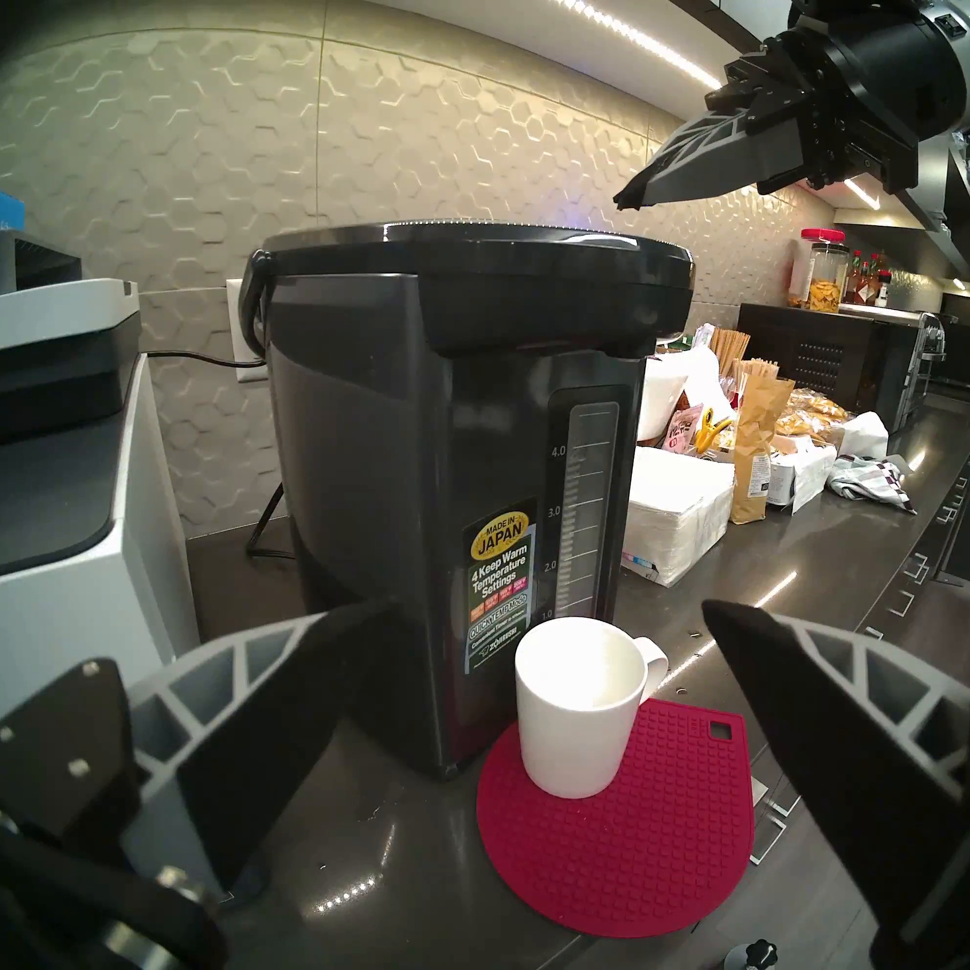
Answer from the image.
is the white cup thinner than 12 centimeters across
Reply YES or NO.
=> YES.
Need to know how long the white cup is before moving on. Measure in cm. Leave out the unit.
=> 11.1
